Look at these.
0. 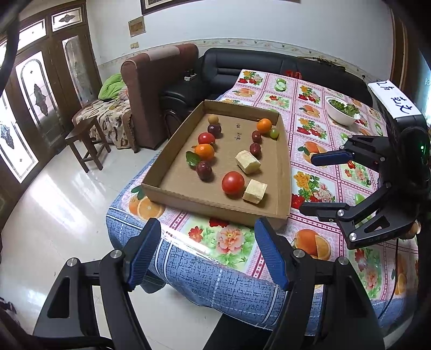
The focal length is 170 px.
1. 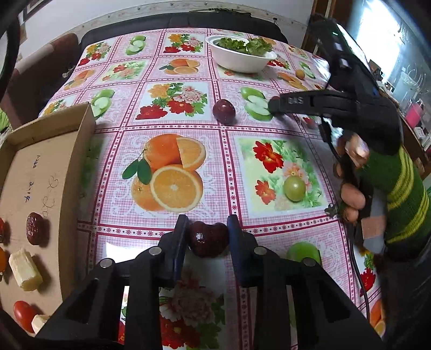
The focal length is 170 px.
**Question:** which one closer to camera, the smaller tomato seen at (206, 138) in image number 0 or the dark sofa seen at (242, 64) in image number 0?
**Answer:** smaller tomato

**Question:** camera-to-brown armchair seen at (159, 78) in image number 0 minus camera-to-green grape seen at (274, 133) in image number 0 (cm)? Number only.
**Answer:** 83.5

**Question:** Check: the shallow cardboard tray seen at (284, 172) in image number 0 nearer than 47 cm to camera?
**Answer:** yep

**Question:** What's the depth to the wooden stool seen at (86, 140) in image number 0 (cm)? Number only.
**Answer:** 119.0

